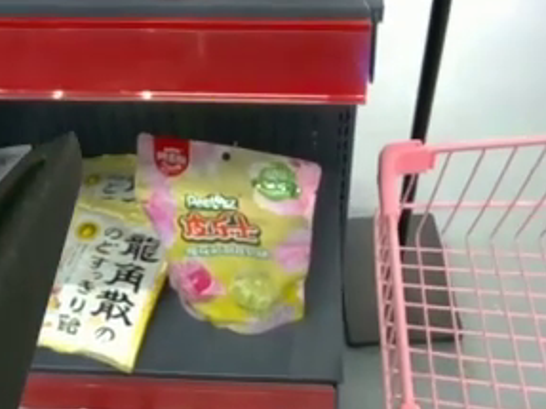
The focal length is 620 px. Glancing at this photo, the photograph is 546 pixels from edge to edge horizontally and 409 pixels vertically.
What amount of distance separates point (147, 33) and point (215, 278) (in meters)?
0.35

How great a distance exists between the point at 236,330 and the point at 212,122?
0.25 m

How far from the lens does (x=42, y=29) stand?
295mm

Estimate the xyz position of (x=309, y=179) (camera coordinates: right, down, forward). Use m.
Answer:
(0.030, -0.021, 0.530)

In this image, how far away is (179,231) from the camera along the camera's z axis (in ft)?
1.92

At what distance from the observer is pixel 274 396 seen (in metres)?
0.62

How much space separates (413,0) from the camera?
6.393ft

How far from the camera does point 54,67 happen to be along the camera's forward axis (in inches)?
11.88

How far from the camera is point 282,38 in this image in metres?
0.29

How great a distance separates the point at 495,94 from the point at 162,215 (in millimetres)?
1531

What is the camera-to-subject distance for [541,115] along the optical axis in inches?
71.01

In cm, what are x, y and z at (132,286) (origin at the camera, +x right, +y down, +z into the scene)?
(-15.0, 8.6, 66.0)

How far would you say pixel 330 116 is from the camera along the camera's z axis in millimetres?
727

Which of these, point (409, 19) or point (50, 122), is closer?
point (50, 122)

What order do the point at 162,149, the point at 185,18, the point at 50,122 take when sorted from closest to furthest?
the point at 185,18 < the point at 162,149 < the point at 50,122

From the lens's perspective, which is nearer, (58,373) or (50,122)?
(58,373)

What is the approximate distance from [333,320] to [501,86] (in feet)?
4.75

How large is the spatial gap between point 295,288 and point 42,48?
1.235ft

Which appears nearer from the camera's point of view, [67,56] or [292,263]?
[67,56]

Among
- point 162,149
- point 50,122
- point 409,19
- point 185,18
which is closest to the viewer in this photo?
point 185,18

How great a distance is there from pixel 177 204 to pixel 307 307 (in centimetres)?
19.1

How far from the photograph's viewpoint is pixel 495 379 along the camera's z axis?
1.20m

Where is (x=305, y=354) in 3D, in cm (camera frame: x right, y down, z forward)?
(3.1, 15.1, 63.3)
